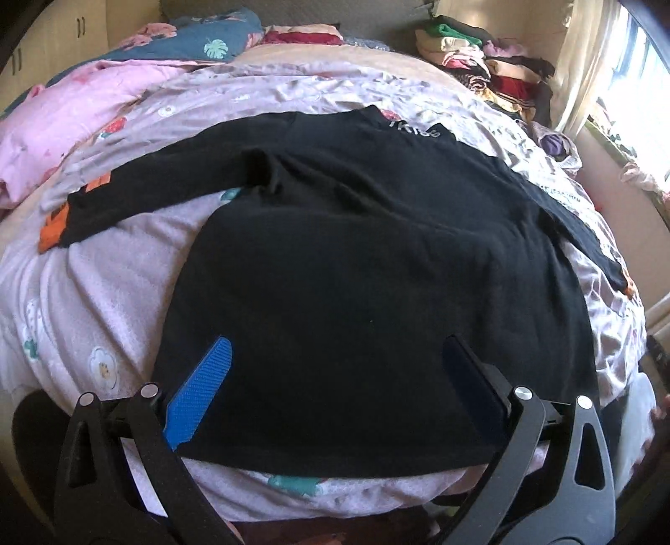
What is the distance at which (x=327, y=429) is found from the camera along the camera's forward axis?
0.14m

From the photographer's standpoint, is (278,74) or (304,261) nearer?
(304,261)

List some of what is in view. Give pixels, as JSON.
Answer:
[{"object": "orange cuff", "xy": [52, 233]}, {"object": "pale lilac floral quilt", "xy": [104, 302]}, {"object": "pink duvet", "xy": [70, 109]}, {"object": "curtain", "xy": [586, 63]}, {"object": "teal leaf-print pillow", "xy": [205, 33]}]

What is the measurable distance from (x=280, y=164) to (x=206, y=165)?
0.08 metres

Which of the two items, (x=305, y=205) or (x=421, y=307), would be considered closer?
(x=421, y=307)

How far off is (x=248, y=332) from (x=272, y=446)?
2.98 inches

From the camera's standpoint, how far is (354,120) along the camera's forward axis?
33.5 cm

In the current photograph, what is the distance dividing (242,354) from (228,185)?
0.17 meters

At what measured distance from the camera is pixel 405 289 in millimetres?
182

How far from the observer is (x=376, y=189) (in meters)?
0.25

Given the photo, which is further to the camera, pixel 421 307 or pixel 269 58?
pixel 269 58

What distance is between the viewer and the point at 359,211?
22.9cm

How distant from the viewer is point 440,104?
530 millimetres

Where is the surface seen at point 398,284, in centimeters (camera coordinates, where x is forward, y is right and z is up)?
(18.3, 4.6, -1.2)

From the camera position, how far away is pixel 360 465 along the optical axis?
0.13 meters

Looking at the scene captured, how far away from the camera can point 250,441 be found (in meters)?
0.13

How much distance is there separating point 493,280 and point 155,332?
0.901ft

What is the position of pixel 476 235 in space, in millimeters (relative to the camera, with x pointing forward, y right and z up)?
(223, 138, 31)
